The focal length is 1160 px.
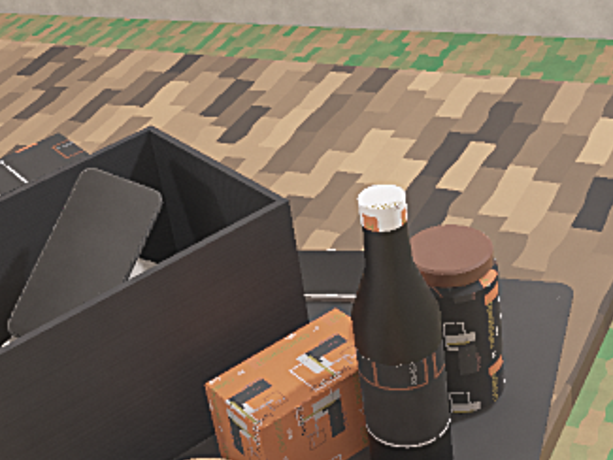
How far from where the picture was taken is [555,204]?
3.763 feet

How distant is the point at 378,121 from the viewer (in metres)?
1.335

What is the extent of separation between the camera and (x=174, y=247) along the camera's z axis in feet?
3.561

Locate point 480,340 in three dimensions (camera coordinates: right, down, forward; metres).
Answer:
(0.126, 0.081, 0.875)

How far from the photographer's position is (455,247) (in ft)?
2.838

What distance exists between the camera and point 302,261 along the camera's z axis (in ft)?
3.617

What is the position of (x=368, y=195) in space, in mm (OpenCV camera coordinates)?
(40, -23, 761)

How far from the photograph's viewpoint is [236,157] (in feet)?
4.298

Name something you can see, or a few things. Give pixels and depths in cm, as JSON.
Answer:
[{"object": "bottle", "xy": [398, 349], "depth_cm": 78.8}, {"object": "box", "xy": [293, 408], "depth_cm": 83.0}]

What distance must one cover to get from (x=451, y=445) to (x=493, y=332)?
0.089 metres

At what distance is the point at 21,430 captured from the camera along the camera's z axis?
2.635 feet

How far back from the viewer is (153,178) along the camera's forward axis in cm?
104.0
